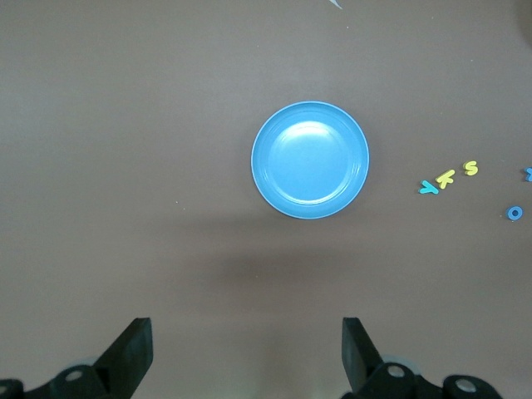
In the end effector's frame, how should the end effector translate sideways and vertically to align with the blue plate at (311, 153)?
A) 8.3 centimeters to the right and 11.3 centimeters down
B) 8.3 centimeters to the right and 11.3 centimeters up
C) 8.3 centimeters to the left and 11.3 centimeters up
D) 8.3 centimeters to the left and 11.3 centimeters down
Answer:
B) 8.3 centimeters to the right and 11.3 centimeters up
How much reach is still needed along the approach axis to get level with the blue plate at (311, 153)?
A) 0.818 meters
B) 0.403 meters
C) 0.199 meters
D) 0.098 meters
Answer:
B) 0.403 meters
